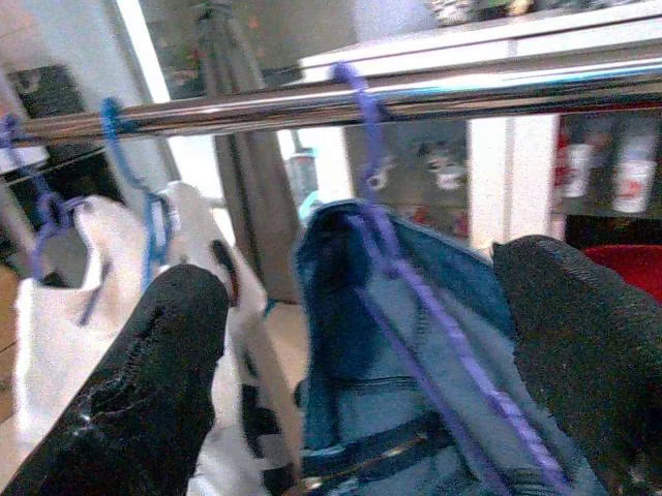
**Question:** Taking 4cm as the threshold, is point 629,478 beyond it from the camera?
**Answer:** yes

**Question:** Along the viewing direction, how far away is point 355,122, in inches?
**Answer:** I'd estimate 7.6in.

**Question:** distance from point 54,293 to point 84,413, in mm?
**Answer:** My estimate is 324mm.

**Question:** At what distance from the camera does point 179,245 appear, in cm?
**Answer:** I'd estimate 33.3cm.

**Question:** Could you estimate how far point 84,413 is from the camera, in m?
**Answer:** That's 0.057m.

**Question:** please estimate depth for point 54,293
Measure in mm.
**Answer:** Close to 324mm.

